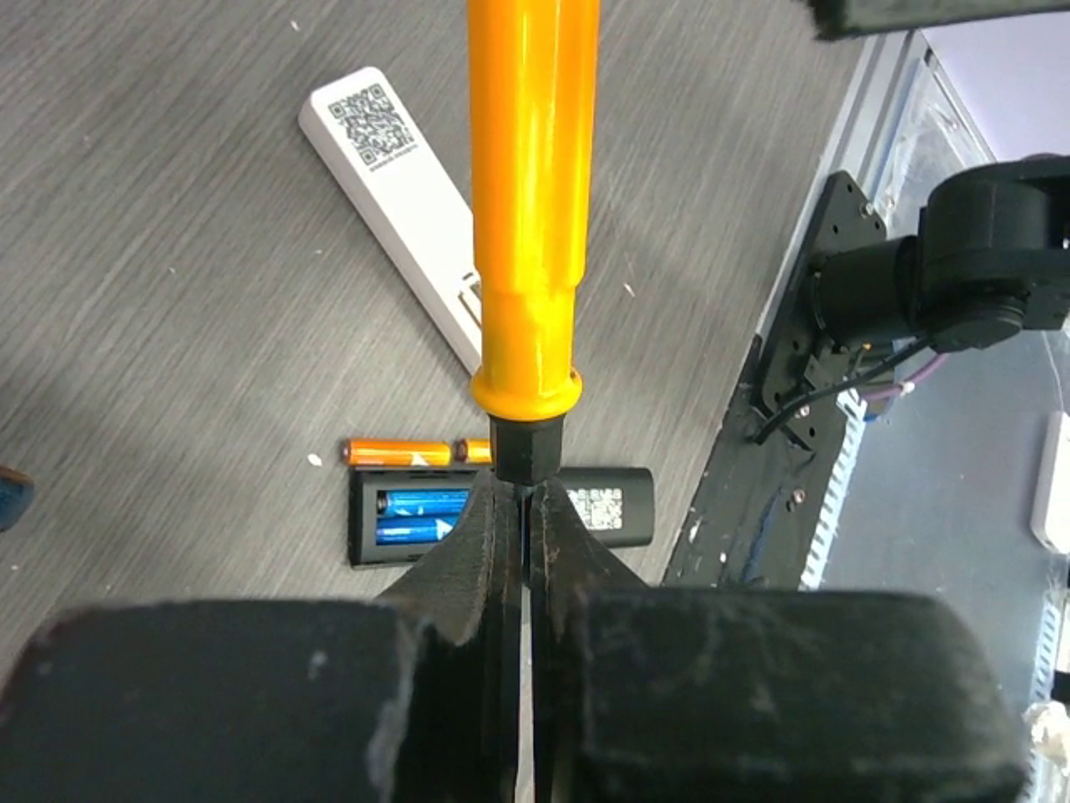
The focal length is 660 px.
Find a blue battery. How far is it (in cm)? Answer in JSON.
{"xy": [403, 531], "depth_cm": 25.8}
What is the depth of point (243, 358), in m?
0.240
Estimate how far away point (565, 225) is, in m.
0.095
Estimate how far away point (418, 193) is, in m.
0.262
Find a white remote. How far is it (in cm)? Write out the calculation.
Position in the image: (355, 121)
Edges: (380, 241), (457, 190)
Span in pixels = √((457 - 380)² + (241 - 190)²) = 92 px
Physical span ≈ 3.8 cm
Depth = focal length · physical span / span in pixels = 660 · 3.8 / 92 = 27.3 cm
